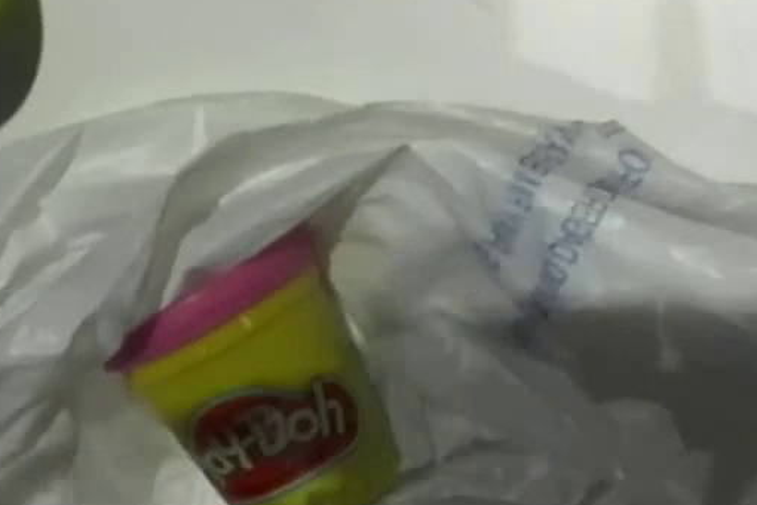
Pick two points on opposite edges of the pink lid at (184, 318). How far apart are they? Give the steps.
Real span ≈ 4.6 cm
Edges: (107, 363), (315, 244)
Span in the image = √((315 − 107)² + (363 − 244)²) = 240 px
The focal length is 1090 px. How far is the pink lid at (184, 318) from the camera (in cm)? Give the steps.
Distance from the camera = focal length × real span ÷ span in the image = 1090 × 4.6 ÷ 240 = 20.9 cm
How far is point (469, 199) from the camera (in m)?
0.199
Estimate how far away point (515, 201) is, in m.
0.196
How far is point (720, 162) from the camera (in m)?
0.213
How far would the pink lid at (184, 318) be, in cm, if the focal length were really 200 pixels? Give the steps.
Distance from the camera = focal length × real span ÷ span in the image = 200 × 4.6 ÷ 240 = 3.8 cm
